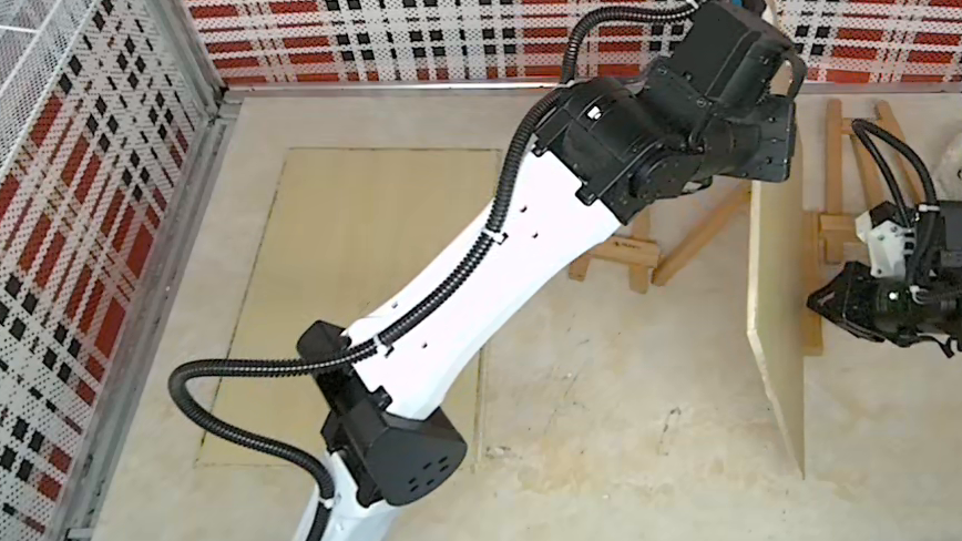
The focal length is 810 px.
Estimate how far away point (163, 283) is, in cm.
104.7
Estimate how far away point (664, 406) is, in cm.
92.1
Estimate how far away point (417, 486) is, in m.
0.528
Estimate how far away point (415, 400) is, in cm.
48.9
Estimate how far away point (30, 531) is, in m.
0.856
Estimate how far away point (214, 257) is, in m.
1.044
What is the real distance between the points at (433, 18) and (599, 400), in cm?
60.0
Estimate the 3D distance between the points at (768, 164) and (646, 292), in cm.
42.1
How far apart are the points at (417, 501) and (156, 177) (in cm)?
78.3
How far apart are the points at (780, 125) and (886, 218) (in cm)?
33.4
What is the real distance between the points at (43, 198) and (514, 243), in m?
0.664
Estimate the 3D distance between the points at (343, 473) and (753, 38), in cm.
40.2
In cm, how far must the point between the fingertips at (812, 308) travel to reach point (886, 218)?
13.9
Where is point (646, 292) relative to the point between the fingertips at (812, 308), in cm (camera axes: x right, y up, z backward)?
-18.6, 0.9, -6.7
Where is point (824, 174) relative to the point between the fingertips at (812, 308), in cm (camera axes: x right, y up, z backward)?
7.4, 15.4, -19.0
